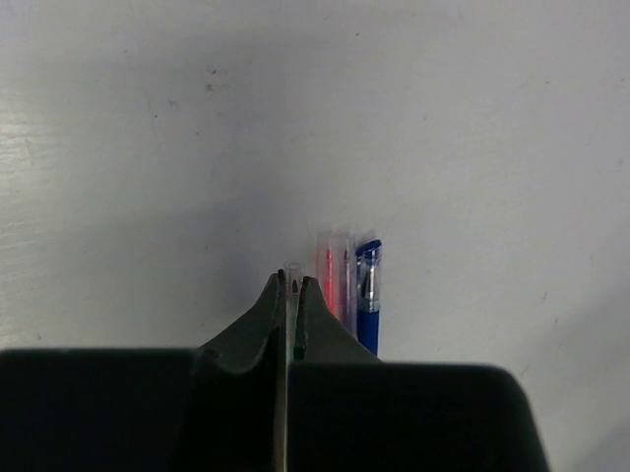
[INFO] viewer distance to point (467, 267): 23.1 centimeters
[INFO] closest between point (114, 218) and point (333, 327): Point (333, 327)
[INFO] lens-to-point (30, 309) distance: 12.6 centimeters
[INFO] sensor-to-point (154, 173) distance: 13.3 centimeters
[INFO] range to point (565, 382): 34.4 centimeters
